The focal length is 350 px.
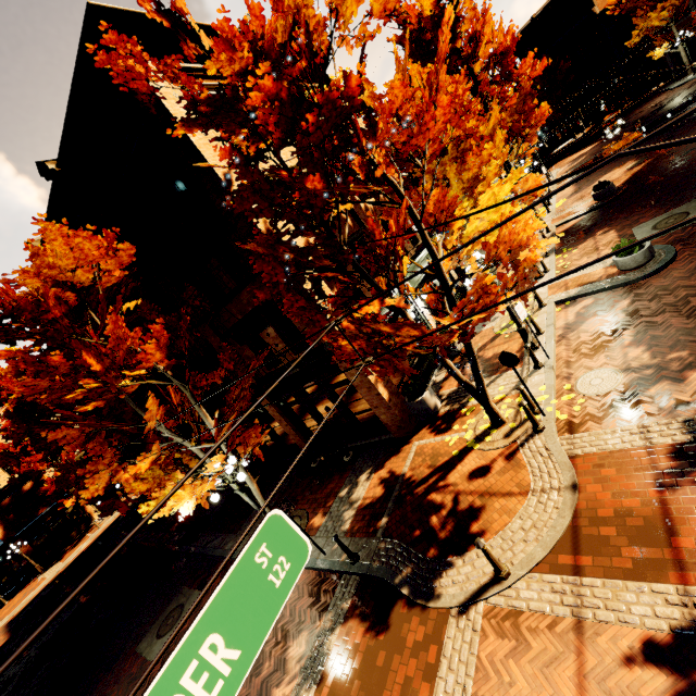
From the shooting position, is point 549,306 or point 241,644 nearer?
point 241,644

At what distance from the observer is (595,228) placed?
648 inches

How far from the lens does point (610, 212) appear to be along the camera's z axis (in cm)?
1692

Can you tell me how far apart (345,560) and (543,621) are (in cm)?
475

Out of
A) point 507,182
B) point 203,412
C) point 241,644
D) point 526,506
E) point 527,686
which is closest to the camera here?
point 241,644

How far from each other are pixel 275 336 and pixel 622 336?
10417 millimetres

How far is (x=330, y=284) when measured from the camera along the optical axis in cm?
1157

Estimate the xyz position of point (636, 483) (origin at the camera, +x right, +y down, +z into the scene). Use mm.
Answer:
(5040, 2363, 6074)

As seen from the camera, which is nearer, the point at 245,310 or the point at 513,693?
the point at 513,693

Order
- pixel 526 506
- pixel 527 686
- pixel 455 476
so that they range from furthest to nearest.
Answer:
pixel 455 476, pixel 526 506, pixel 527 686

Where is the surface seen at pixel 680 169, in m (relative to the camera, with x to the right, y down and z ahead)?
(15.24, -8.20, 15.96)

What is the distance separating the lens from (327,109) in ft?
16.0

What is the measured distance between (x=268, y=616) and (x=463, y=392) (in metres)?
10.5

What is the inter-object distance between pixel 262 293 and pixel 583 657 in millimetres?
8135

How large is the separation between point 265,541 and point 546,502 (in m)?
6.46

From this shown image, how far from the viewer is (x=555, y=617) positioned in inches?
207

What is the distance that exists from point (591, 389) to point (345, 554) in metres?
7.38

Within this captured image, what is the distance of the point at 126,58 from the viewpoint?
5.71 metres

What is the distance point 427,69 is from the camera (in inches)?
573

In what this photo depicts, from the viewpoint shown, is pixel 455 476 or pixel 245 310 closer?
pixel 455 476

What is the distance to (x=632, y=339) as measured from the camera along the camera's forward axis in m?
8.99

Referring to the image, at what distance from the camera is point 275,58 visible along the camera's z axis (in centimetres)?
595

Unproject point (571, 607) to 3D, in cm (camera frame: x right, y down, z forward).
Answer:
(335, 389, 522)
